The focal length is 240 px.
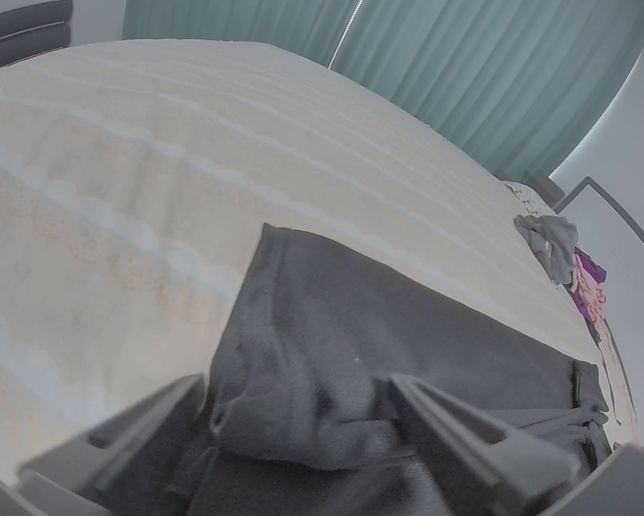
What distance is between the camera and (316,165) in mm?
212

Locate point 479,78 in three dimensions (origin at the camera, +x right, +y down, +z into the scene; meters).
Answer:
(0.965, -1.065, 1.099)

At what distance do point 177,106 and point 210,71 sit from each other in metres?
0.182

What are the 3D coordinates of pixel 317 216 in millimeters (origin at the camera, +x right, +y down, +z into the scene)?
(-3, -29, 165)

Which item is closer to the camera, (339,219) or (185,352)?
(185,352)

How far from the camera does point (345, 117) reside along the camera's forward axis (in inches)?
14.92

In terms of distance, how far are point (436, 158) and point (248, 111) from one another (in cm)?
46.9

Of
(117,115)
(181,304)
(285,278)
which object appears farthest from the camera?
(117,115)

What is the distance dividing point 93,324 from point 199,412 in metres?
0.053

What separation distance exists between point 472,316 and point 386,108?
2.678 feet

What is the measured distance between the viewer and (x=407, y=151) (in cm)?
41.3

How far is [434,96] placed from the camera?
4.104 feet

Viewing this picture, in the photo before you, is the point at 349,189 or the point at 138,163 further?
the point at 349,189

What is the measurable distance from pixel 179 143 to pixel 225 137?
0.043 meters

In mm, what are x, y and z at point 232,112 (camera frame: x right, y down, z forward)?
(-89, -150, 214)

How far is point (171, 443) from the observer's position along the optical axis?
54 mm

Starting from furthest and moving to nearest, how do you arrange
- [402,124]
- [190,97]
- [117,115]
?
[402,124] → [190,97] → [117,115]

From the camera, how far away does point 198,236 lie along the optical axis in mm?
111

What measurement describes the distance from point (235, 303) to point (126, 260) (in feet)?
0.175

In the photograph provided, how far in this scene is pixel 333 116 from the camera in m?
0.351

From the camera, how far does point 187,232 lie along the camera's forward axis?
110 mm

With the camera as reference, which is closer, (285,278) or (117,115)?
(285,278)

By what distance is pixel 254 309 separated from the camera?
0.099 m
